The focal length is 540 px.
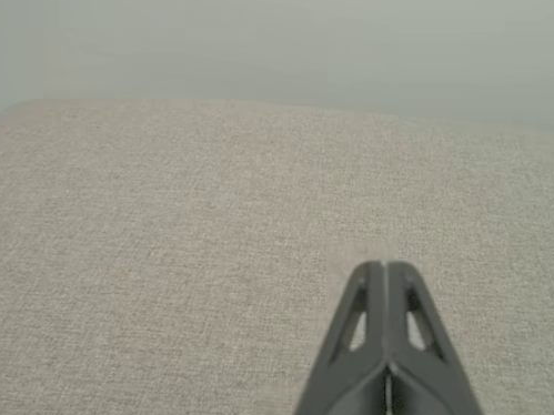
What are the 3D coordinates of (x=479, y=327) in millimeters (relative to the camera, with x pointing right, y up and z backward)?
(102, -62, -260)

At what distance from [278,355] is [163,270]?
0.087 m

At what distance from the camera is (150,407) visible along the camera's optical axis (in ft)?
0.791

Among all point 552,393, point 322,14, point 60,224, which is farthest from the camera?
point 322,14

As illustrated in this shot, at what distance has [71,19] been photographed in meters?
0.820

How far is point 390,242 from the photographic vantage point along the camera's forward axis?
1.040 feet

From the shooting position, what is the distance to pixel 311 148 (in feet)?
1.381

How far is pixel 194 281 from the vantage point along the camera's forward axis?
29.9cm

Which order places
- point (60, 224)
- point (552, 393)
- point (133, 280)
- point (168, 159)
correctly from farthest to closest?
point (168, 159)
point (60, 224)
point (133, 280)
point (552, 393)

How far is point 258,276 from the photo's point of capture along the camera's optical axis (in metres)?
0.299

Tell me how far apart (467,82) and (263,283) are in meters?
0.566

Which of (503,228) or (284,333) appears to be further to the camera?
(503,228)

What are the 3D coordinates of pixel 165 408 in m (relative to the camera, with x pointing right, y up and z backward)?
(-0.046, -0.086, -0.239)

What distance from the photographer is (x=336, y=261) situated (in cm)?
30.5

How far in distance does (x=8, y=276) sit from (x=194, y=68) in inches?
21.90

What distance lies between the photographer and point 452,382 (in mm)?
72

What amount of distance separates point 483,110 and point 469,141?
359mm

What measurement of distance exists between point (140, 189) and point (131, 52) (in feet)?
1.658

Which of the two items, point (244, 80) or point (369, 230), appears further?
point (244, 80)

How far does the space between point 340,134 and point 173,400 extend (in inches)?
10.34

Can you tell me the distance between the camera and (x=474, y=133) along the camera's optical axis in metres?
0.453

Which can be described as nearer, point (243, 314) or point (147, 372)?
point (147, 372)

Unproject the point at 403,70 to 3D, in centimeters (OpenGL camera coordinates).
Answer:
(17.7, 19.3, -75.2)
